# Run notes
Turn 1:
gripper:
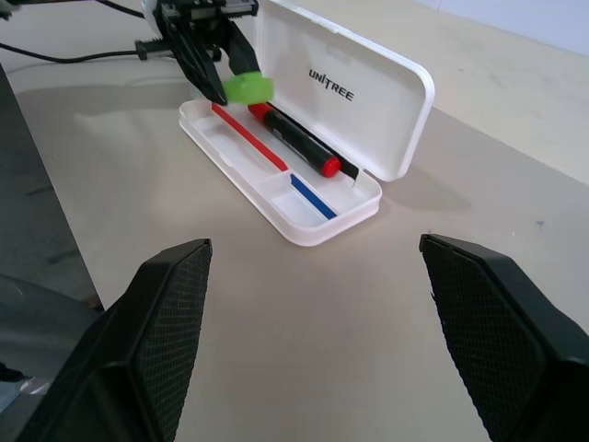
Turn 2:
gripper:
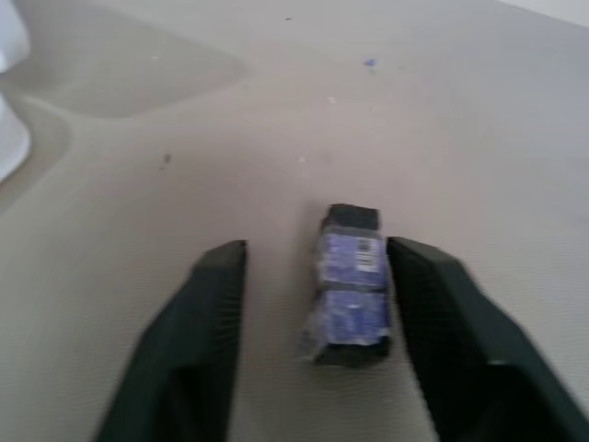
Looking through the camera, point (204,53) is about 14.9 cm away.
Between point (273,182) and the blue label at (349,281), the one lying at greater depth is point (273,182).
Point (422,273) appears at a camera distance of 8.6 cm.
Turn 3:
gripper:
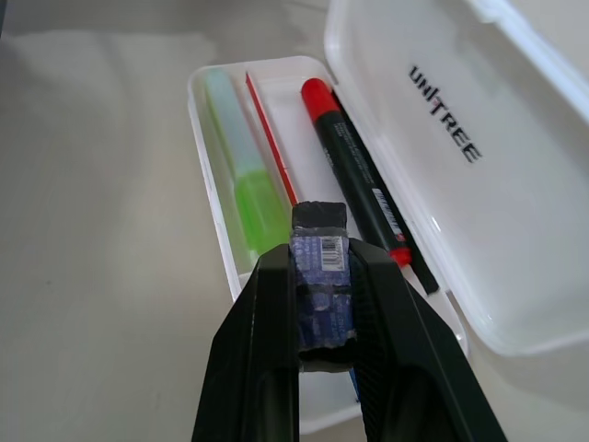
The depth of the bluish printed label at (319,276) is 8.2 cm.
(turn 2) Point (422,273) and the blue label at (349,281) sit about 1.8 cm from each other.
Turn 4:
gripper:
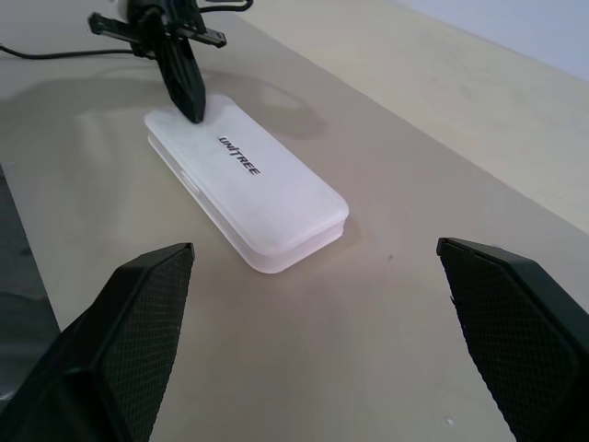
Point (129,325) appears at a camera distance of 6.3 cm.
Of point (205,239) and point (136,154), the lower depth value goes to point (205,239).
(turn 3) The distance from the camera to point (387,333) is 6.3 cm.
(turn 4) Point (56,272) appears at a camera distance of 23.8 cm.
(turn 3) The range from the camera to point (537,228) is 11.6 cm.
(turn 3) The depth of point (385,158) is 19.1 cm.
